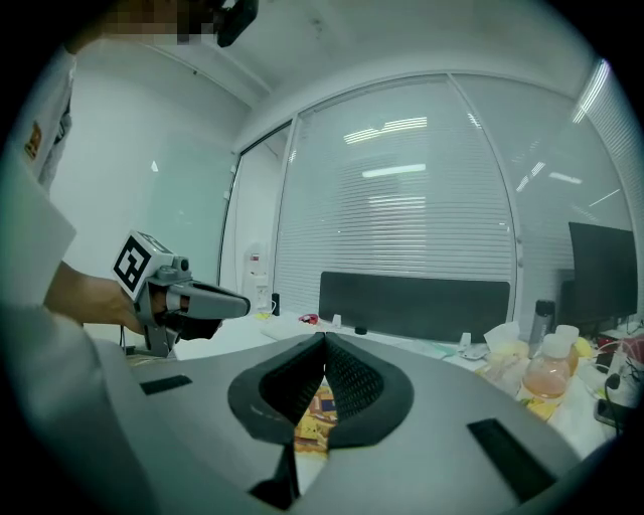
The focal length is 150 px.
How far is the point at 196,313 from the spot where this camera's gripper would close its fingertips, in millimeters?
148

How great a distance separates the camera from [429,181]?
568 mm

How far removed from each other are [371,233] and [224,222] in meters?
1.57

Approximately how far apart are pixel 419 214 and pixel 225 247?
176.2cm

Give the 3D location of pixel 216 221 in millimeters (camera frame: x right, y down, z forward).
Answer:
(-1152, -388, 1423)

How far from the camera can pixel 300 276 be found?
857 millimetres

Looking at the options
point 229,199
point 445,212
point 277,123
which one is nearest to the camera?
point 445,212

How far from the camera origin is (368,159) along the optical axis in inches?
28.79

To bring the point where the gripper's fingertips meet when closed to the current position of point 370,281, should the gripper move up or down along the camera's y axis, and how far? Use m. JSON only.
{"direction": "down", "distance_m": 0.045}

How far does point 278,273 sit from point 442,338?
0.92 m

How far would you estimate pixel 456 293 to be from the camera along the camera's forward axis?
44.5 centimetres

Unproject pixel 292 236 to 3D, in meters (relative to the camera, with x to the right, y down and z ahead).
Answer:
(-0.194, -0.129, 0.923)

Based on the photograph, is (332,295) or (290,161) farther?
(290,161)

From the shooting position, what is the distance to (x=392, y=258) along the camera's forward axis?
2.045 feet

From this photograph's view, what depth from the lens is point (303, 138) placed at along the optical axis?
3.333 ft

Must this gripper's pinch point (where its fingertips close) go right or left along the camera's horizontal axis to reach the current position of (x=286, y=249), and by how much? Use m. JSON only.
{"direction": "left", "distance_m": 0.227}

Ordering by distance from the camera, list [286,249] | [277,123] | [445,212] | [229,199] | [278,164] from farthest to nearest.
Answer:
[278,164], [229,199], [277,123], [286,249], [445,212]

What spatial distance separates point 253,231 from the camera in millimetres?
1898

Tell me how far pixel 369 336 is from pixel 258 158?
7.302 ft

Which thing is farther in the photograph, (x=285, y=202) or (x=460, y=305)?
(x=285, y=202)

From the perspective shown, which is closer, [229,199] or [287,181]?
[287,181]

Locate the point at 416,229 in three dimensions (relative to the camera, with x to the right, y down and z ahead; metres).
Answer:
(0.394, -0.119, 0.585)

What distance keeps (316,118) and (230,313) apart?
147.0cm

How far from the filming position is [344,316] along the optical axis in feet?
2.19

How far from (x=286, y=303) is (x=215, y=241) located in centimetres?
116.0

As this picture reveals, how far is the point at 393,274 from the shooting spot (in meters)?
0.61

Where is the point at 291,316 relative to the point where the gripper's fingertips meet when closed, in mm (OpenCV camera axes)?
(-167, 263, 672)
